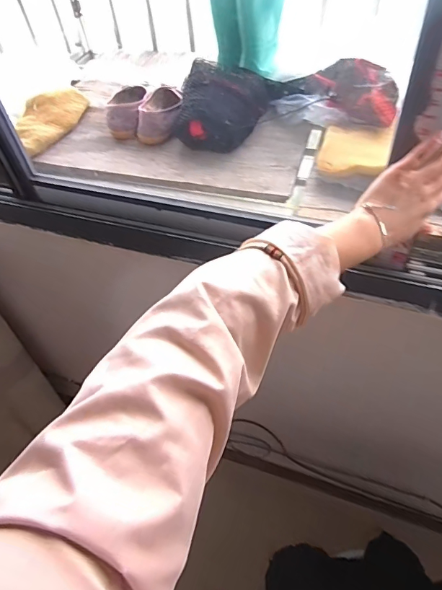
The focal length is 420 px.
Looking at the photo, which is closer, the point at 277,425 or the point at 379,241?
the point at 379,241

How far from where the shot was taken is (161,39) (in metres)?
1.060

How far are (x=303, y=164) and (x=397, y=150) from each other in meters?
0.321

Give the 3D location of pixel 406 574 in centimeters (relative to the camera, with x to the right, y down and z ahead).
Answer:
(33.7, 49.5, 84.1)

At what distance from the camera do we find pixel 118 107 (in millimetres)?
769

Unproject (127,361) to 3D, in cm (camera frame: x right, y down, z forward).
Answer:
(-5.9, 4.0, 27.5)

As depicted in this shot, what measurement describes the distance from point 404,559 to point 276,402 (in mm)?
458

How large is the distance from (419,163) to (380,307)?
3.034 feet

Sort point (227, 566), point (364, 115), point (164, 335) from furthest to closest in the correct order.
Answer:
point (227, 566) → point (364, 115) → point (164, 335)

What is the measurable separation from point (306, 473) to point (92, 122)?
104.8 cm

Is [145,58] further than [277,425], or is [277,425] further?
[277,425]

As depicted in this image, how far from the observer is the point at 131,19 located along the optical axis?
1.037 meters

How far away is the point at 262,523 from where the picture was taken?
1.216 m

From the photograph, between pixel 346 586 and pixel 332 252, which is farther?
pixel 346 586

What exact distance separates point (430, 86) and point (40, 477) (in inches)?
17.06

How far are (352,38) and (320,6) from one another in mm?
105

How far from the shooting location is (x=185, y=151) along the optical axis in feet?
2.544

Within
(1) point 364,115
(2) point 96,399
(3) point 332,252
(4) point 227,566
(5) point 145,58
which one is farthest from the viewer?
(4) point 227,566

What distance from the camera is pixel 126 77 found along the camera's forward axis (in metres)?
1.153

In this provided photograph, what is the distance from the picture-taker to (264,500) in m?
1.225

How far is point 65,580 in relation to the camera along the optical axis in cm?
18.4

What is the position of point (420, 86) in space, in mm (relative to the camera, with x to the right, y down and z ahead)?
(192, -202, 377)

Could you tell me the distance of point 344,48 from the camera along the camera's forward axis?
0.926 meters
